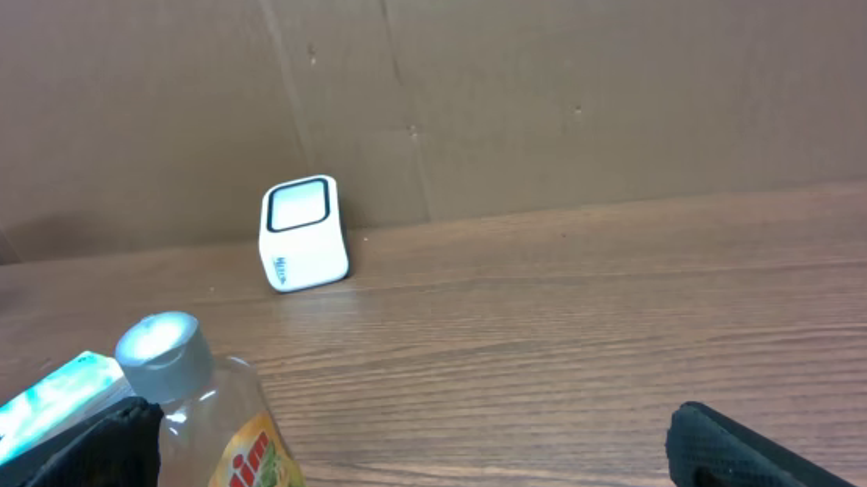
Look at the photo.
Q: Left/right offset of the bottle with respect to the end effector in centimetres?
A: 8.4 centimeters left.
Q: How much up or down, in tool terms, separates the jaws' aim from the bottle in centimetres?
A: 8.8 centimeters down.
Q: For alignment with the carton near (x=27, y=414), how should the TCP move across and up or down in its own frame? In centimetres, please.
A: 20.3 centimeters left, then 11.5 centimeters down.
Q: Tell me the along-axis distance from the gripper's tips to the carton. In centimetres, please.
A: 12.1 centimeters.
